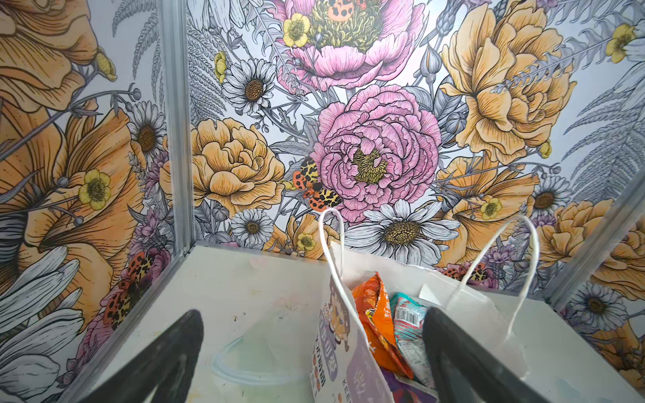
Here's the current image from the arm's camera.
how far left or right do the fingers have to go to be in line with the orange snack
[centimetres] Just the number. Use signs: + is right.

8

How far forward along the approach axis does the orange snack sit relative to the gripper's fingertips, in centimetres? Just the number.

16

